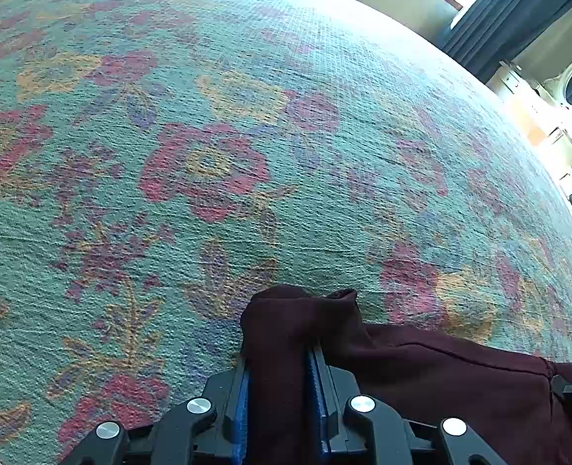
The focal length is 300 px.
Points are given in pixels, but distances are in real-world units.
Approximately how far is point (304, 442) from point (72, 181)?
0.450 feet

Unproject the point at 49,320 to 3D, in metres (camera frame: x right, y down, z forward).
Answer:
(-0.077, 0.026, 0.073)

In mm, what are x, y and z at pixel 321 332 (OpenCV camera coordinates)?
(14, 38, 111)

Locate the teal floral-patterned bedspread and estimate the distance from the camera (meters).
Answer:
[179, 163], 0.127 meters

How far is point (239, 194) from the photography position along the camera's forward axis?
0.130 m

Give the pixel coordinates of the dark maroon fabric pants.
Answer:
(450, 385)

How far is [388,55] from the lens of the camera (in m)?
0.400

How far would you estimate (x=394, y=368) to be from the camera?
12.2 centimetres

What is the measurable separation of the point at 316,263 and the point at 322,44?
0.286 meters

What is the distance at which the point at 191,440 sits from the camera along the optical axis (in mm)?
58

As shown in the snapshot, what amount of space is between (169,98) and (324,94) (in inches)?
4.66

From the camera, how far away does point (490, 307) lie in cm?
16.7

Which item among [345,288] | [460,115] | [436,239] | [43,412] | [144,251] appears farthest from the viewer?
[460,115]

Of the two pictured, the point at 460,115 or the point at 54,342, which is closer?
the point at 54,342

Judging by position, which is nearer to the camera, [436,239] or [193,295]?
[193,295]

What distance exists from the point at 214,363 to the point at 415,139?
242mm

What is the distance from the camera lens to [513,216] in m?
0.278

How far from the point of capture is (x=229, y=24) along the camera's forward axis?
24.2 centimetres

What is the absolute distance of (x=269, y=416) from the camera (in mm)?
90
